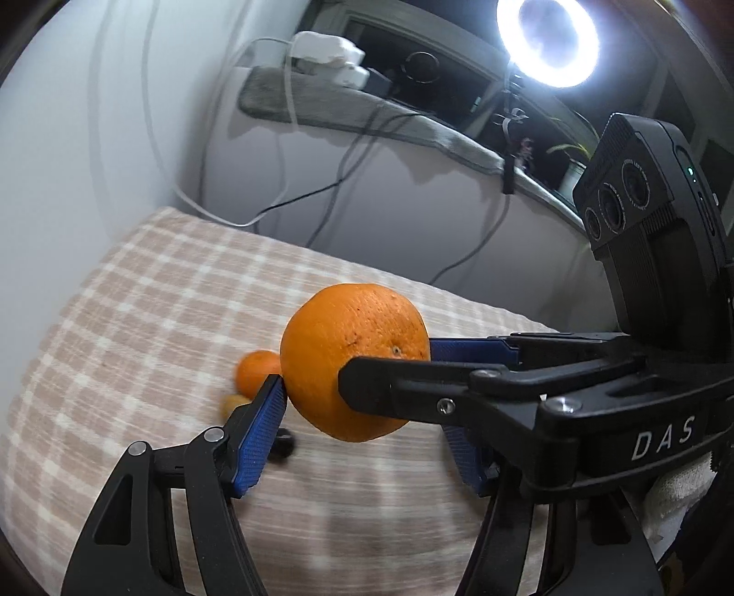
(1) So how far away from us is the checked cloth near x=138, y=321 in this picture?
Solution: The camera is 18.4cm from the checked cloth near x=138, y=321.
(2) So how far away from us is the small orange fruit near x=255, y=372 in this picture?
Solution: The camera is 17.4cm from the small orange fruit near x=255, y=372.
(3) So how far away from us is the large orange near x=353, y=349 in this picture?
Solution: The camera is 10.1cm from the large orange near x=353, y=349.
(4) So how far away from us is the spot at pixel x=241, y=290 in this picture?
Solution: The camera is 25.3cm from the spot at pixel x=241, y=290.
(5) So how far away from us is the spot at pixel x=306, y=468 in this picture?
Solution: The camera is 16.6cm from the spot at pixel x=306, y=468.
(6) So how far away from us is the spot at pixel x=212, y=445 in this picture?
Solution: The camera is 6.8cm from the spot at pixel x=212, y=445.
